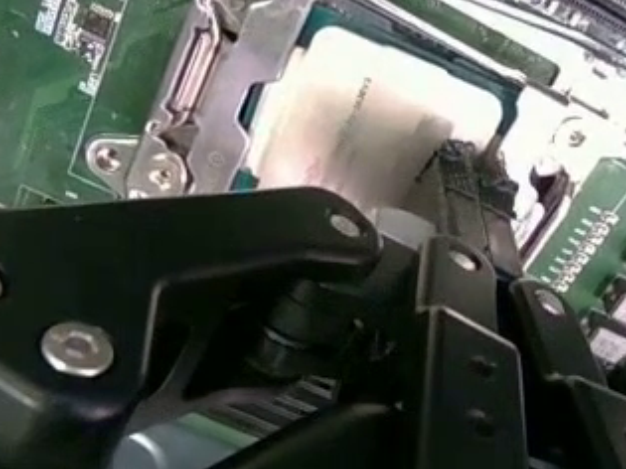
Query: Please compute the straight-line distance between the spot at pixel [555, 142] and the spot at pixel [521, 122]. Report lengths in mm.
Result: The distance is about 9 millimeters.
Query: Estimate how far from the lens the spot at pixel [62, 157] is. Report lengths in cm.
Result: 17.4 centimeters, roughly.
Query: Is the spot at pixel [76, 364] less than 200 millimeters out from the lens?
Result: yes
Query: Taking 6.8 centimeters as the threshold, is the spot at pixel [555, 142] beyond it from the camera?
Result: yes
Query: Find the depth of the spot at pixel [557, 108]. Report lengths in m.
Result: It's about 0.147 meters away.
